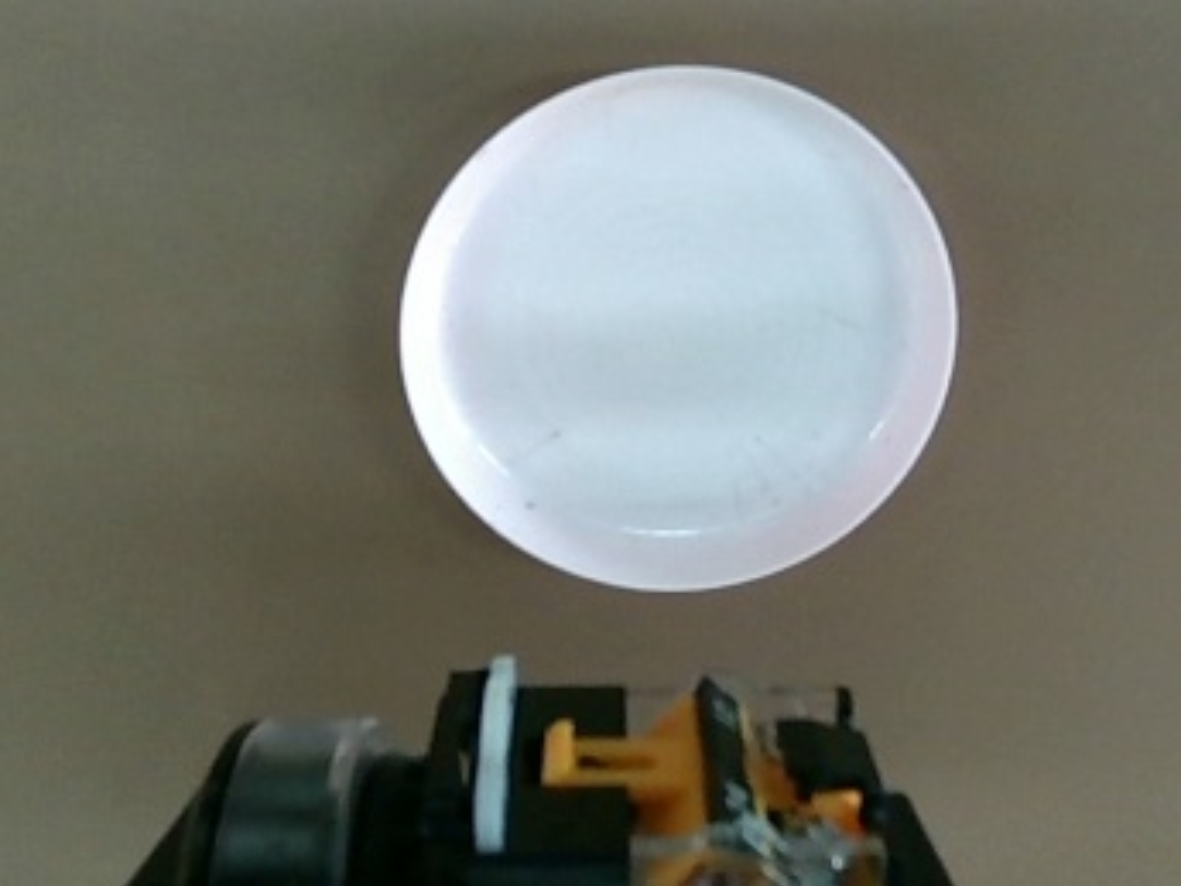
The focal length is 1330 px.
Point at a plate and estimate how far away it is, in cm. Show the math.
Location: (682, 306)
Edges: (402, 328), (953, 328)
Apparent size = 953 - 402 = 551 px
Physical size ≈ 18.4 cm
Distance from the camera = focal length · physical size / apparent size = 1330 · 18.4 / 551 = 44.4 cm
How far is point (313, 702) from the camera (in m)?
0.505
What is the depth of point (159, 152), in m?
0.429
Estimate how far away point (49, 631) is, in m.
0.488
